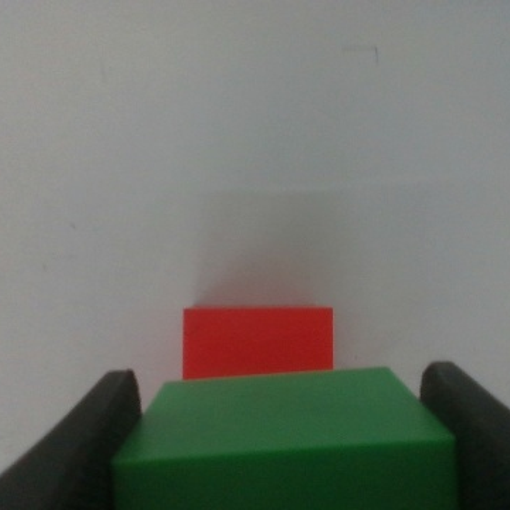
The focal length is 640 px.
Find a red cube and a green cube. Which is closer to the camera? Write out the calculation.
Red cube: at (241, 340), depth: about 16.7 cm
Green cube: at (313, 439), depth: about 10.1 cm
Depths: 10.1 < 16.7
Closer: green cube
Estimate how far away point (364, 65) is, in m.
0.27
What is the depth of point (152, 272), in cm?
25.7
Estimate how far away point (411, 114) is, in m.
0.27
